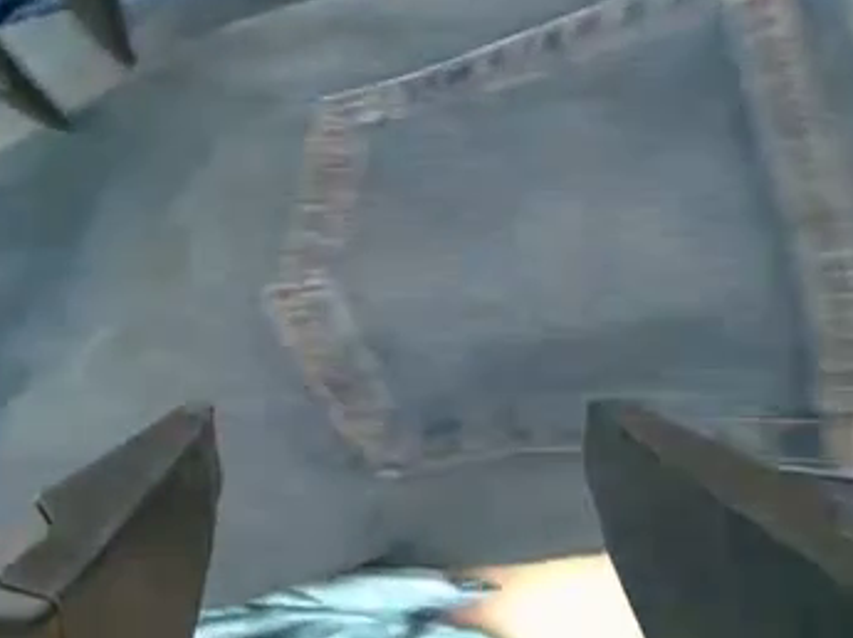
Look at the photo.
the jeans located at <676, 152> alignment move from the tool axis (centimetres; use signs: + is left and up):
-9.6, +0.9
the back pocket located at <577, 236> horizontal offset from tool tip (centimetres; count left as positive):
-6.5
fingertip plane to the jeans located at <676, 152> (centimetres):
15.9
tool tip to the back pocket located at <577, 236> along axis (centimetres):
15.1
